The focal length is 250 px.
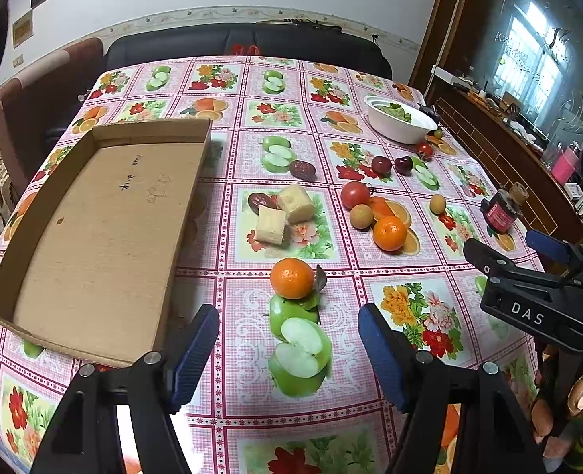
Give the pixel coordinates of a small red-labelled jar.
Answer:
(501, 212)

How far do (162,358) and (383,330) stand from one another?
8.4 cm

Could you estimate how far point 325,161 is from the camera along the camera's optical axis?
0.330 metres

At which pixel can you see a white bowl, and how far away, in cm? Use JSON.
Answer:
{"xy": [401, 120], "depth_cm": 34.6}

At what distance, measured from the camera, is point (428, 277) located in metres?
0.236

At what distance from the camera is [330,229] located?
255mm

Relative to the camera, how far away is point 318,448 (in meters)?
0.123

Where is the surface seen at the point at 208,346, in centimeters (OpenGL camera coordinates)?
(-3.4, -4.5, -9.1)

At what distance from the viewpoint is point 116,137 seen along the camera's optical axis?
0.923 ft

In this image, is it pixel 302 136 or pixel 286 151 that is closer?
pixel 286 151

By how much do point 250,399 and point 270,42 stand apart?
5.118 ft

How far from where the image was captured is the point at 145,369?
0.063m

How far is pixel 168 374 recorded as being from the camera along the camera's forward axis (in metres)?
0.063

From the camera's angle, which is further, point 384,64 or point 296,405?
point 384,64

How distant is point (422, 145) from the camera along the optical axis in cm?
38.1

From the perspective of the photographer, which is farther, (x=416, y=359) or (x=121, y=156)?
(x=121, y=156)

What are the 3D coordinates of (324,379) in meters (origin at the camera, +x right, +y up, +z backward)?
(0.025, -0.105, -0.160)

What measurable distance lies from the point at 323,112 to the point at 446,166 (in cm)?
26.0

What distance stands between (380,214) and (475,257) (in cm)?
15.2

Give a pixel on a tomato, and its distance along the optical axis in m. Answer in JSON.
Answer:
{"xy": [355, 194], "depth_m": 0.262}

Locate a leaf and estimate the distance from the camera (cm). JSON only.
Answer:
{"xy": [321, 278], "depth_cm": 19.5}

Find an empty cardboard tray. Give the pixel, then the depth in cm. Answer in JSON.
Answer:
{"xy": [99, 241], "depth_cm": 19.1}
